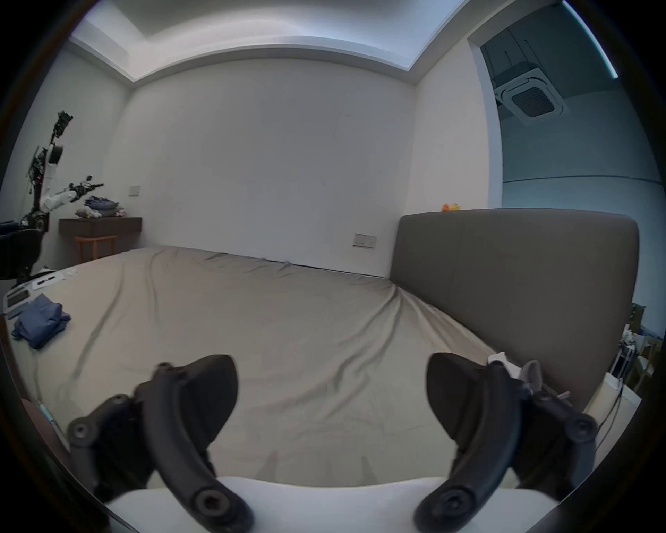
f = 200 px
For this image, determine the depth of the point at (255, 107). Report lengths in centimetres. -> 116.9 cm, roughly.
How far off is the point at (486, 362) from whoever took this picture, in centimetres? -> Maybe 43.7 cm.
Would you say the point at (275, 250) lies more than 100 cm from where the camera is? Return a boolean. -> true
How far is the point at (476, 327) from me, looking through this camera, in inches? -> Approximately 23.9 in.
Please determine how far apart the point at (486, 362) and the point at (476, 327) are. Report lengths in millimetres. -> It comes to 199 mm.
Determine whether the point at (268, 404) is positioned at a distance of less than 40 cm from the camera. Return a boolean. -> true
